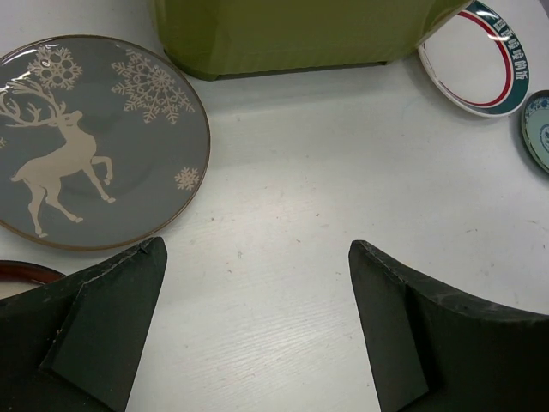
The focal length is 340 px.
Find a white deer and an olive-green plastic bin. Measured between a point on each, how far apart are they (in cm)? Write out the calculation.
White deer: at (43, 172), depth: about 30.4 cm
Olive-green plastic bin: at (214, 39), depth: about 29.8 cm
Gap across the image: about 19.7 cm
Depth gap = 30.4 - 29.8 = 0.6 cm
Total distance = sqrt(gap across the image^2 + depth gap^2) = sqrt(19.7^2 + 0.6^2) = 19.7 cm
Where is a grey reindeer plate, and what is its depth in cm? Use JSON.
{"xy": [105, 132], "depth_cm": 33.0}
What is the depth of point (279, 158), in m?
0.381
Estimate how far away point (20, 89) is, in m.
0.311
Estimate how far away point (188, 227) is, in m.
0.337
